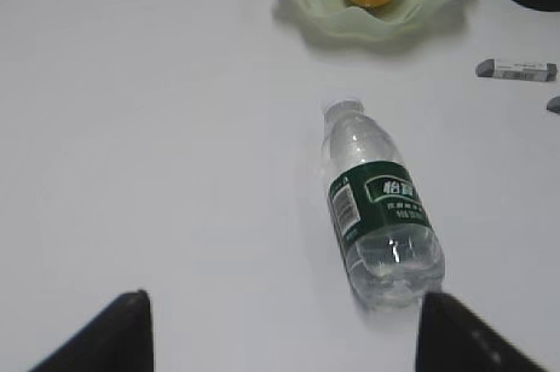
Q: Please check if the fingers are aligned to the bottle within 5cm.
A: nope
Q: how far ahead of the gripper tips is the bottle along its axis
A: 22.7cm
